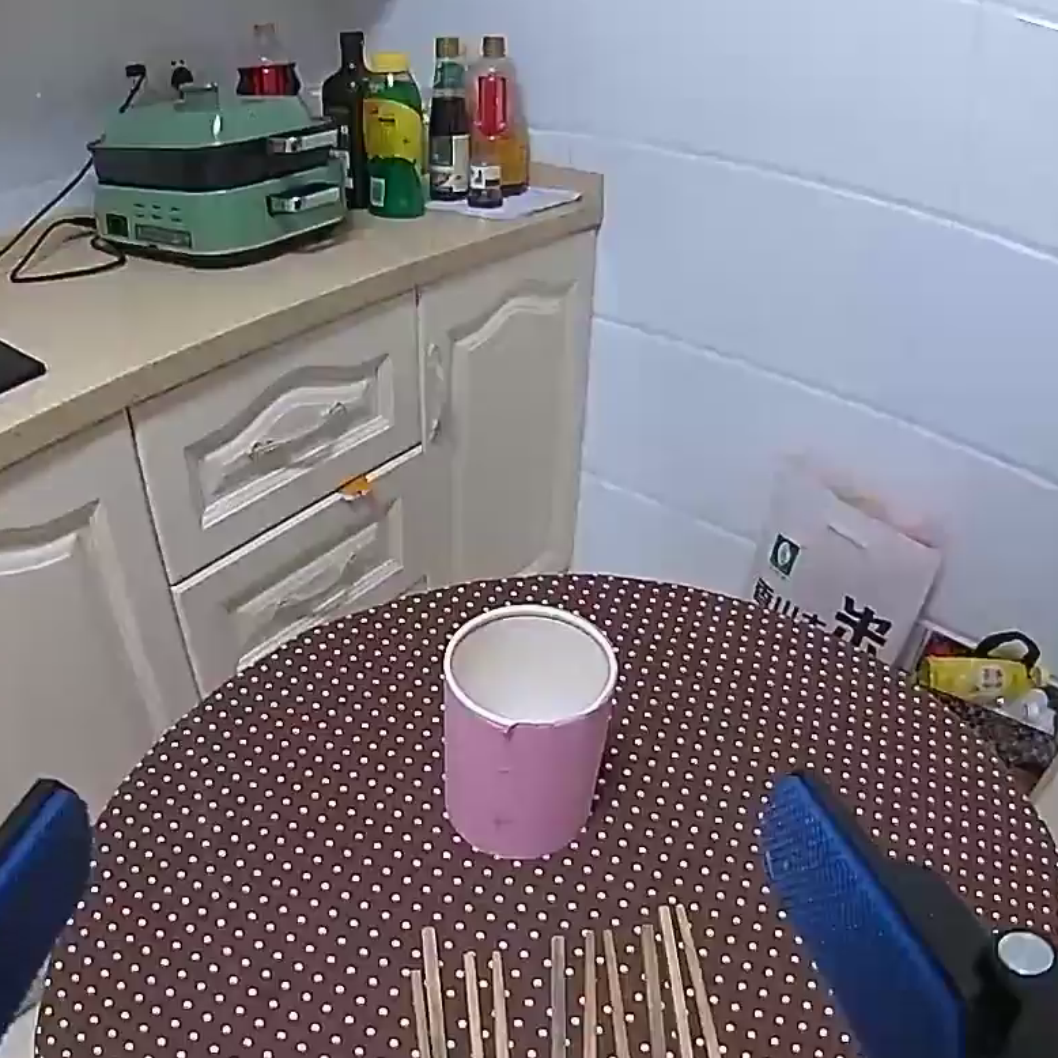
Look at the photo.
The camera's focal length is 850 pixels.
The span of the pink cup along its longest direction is 13cm.
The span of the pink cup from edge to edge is 7cm.
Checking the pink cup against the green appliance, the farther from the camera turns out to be the green appliance.
